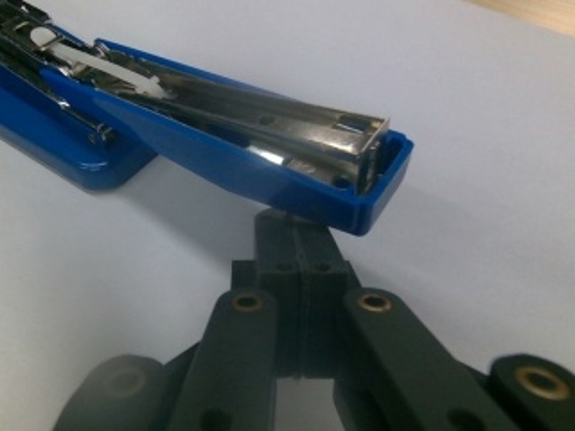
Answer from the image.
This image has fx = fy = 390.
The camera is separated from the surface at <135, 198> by 13.0 cm.
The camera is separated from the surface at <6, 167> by 13.2 cm.
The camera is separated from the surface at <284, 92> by 17.0 cm.
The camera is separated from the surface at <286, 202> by 7.8 cm.
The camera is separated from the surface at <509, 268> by 13.0 cm.
